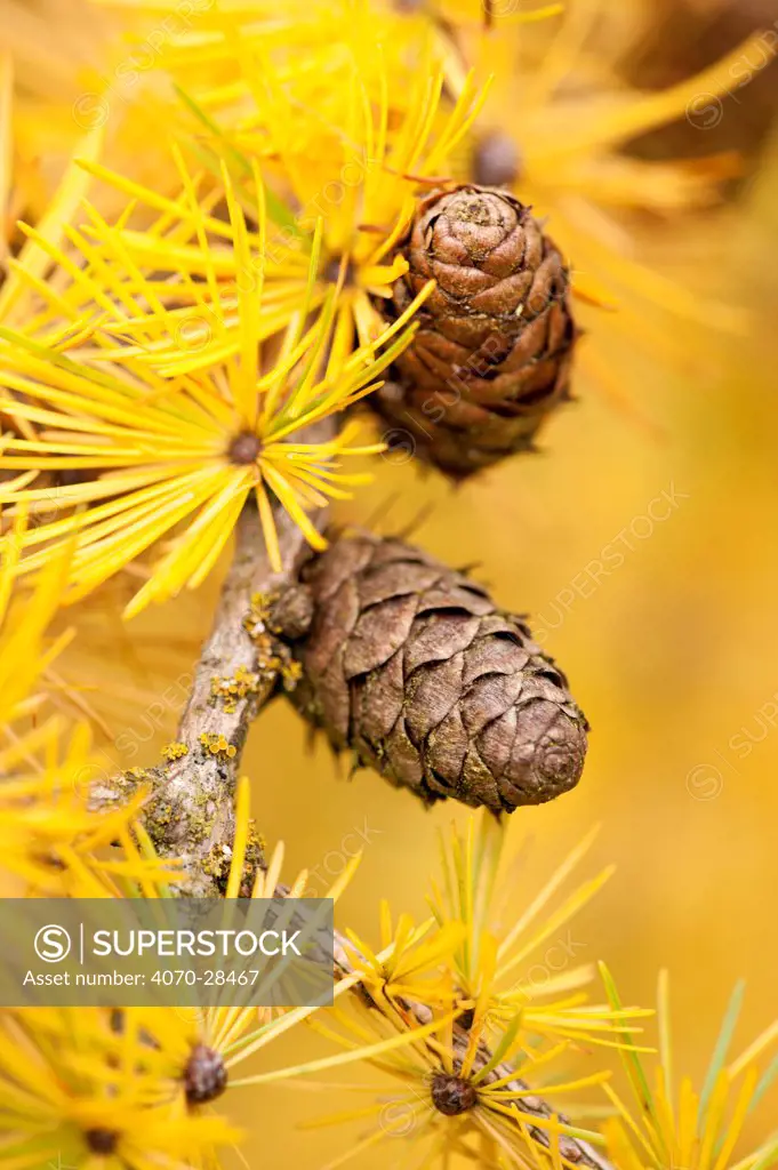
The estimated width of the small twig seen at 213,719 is 0.006 m.
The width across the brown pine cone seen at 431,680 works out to 0.018 m.
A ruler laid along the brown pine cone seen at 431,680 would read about 0.030 m.
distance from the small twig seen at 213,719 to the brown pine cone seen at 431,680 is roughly 0.019 m
